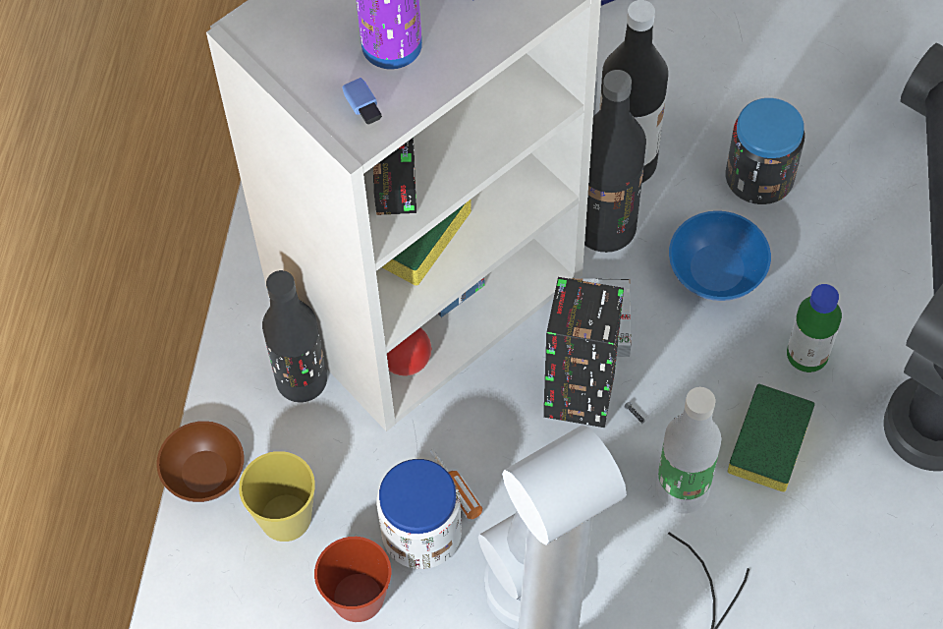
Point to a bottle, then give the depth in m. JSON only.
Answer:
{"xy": [614, 168], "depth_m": 2.114}

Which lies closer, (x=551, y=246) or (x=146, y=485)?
(x=551, y=246)

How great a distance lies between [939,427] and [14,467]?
3.330 ft

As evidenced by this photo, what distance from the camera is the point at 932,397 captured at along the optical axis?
2.045m

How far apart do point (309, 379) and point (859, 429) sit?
0.629 m

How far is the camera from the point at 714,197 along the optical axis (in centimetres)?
231.2

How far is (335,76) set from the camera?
173.9cm

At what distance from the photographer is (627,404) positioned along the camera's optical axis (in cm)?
217.3

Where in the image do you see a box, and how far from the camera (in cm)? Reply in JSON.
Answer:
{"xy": [582, 351], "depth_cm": 201.2}

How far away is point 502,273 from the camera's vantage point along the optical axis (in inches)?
88.65

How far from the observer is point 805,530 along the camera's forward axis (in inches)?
82.91

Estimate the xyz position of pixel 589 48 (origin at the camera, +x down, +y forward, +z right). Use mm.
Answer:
(-260, 1850, 116)

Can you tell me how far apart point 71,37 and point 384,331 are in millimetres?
475

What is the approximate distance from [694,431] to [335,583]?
1.421ft

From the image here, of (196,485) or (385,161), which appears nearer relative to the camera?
(385,161)

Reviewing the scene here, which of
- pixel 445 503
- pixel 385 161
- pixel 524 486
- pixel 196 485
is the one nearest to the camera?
pixel 524 486

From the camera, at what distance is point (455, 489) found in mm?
2014

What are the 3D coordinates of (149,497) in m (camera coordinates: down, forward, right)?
(0.259, 2.679, -0.455)

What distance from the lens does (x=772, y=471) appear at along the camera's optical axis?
2107 millimetres
